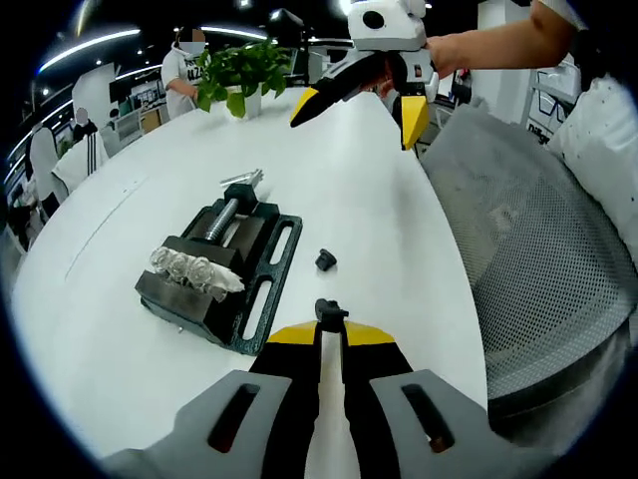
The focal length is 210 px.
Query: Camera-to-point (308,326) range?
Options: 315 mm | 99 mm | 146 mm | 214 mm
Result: 99 mm
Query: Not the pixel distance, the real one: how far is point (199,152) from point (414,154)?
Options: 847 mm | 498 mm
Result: 498 mm
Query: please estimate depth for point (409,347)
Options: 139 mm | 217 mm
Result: 139 mm
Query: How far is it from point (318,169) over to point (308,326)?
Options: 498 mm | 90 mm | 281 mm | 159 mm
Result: 281 mm
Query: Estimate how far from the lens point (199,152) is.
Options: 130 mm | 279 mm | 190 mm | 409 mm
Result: 409 mm
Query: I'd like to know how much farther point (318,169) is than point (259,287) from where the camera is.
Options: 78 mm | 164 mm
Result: 164 mm
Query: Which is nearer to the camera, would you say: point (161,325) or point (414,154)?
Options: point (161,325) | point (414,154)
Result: point (161,325)
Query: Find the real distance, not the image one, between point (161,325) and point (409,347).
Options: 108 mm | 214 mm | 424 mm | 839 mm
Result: 214 mm
